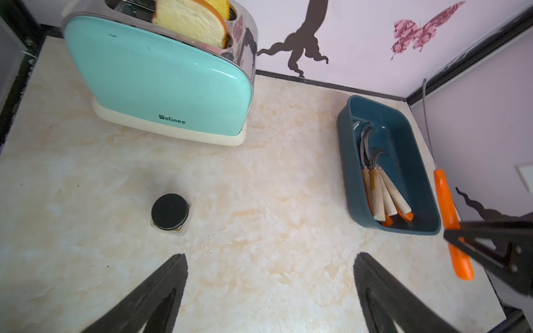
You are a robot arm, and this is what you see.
(1) Gripper-to-toaster near (x=161, y=83) alignment offset, please.
Solution: 5.9 inches to the left and 2.3 inches up
(2) Left/right offset of the jar near (x=170, y=211) with respect to the end effector?
Solution: 4.9 inches to the left
(3) Which sits nearest the claw tips: the storage box near (x=346, y=161) or the orange sickle near (x=444, y=196)?
Solution: the orange sickle
(4) How much more must the gripper move forward for its fingers to be level with the jar near (x=170, y=211)?
Solution: 4.7 inches
